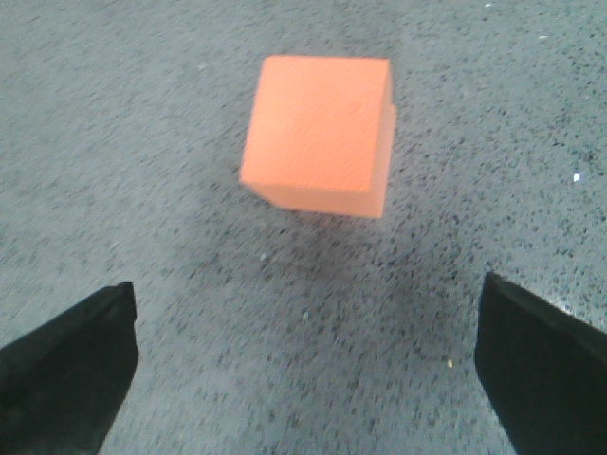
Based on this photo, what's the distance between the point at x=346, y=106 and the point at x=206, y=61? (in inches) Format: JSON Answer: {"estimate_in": 5.3}
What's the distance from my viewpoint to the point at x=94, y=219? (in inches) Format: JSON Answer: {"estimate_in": 11.7}
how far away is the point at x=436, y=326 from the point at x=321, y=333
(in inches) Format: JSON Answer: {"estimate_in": 2.4}
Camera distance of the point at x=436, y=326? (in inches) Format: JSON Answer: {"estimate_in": 9.2}
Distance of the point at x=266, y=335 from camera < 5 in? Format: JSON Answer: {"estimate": false}
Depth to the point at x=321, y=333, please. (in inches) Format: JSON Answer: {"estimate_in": 9.8}
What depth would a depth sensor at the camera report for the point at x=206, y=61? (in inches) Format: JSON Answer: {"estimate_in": 11.8}
